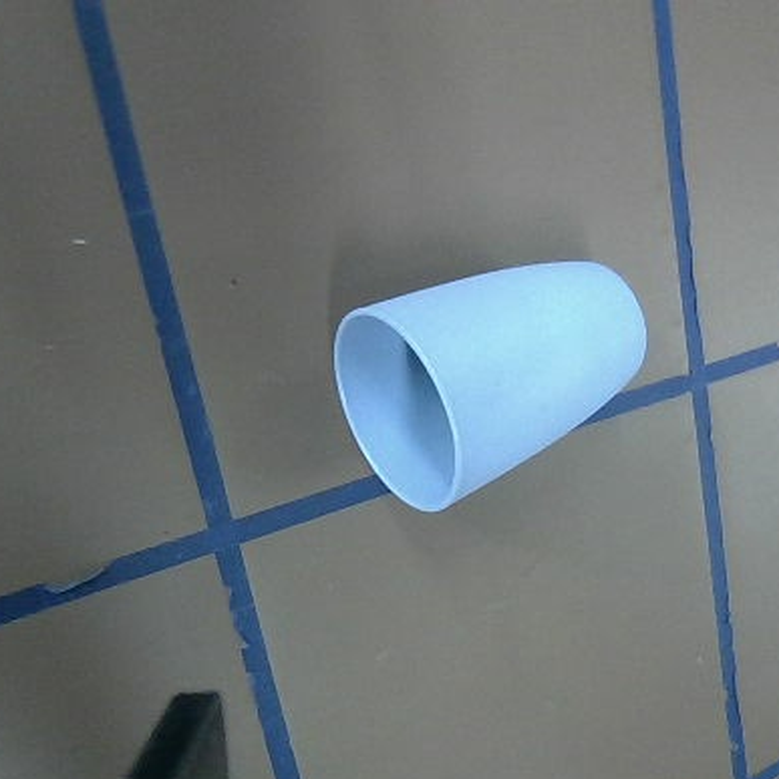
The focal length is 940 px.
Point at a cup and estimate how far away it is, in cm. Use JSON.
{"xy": [465, 373], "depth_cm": 30.6}
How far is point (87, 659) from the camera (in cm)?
34.3
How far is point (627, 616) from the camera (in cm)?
46.2
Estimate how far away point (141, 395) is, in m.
0.336
